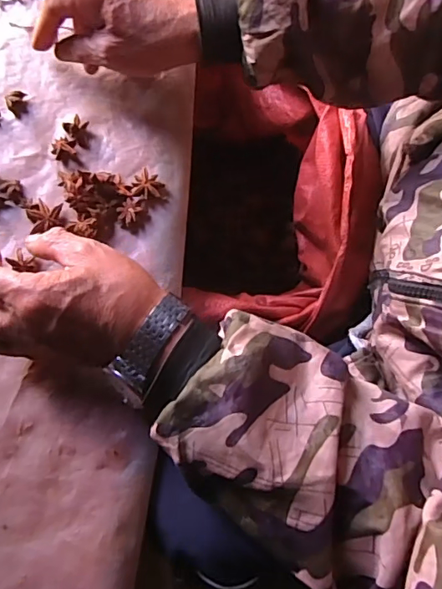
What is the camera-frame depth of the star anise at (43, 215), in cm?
39.7
